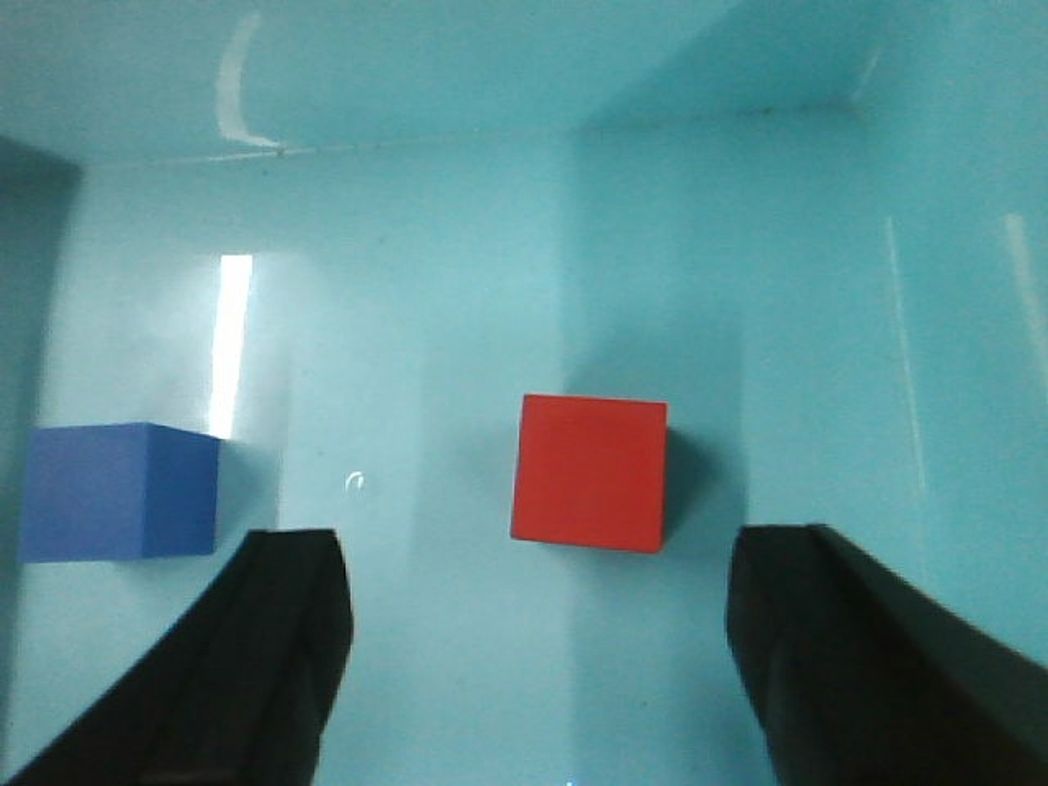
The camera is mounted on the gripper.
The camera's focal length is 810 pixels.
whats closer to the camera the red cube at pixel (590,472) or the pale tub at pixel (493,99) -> Comparing how far the red cube at pixel (590,472) and the pale tub at pixel (493,99) are from the camera, the nearer is the red cube.
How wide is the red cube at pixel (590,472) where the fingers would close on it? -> The true width of the red cube at pixel (590,472) is 3.5 cm.
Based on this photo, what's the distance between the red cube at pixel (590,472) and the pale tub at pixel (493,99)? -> As the crow flies, the red cube at pixel (590,472) to the pale tub at pixel (493,99) is 11.6 cm.
